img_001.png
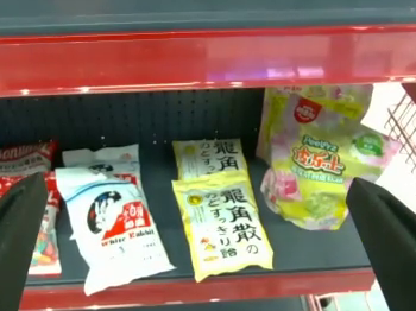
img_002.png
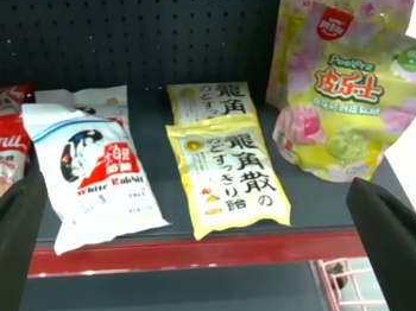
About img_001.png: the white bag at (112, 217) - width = 4.7 inches
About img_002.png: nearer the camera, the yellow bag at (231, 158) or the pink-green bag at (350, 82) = the pink-green bag
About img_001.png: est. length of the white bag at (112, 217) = 6.9 inches
